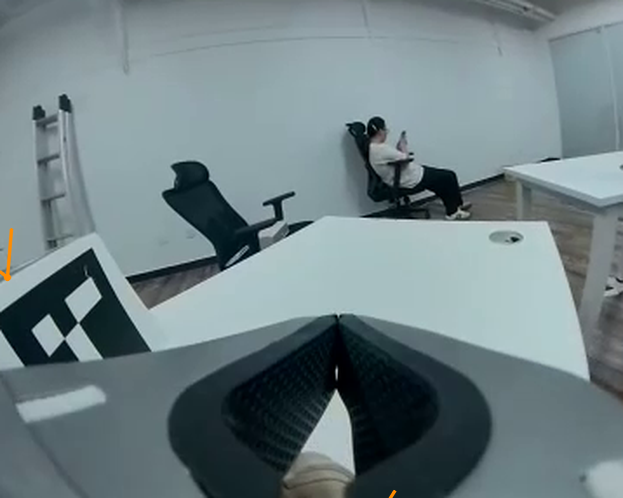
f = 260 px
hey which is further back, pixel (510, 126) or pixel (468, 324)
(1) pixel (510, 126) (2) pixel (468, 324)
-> (1) pixel (510, 126)
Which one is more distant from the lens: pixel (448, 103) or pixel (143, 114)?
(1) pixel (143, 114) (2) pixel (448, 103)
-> (2) pixel (448, 103)
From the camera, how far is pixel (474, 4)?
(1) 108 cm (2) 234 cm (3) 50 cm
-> (2) 234 cm
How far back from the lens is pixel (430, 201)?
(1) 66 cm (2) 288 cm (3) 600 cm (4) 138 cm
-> (2) 288 cm
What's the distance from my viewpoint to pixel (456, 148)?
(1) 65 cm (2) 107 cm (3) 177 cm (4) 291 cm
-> (4) 291 cm
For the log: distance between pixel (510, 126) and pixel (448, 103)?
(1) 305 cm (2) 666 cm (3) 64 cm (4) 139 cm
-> (4) 139 cm
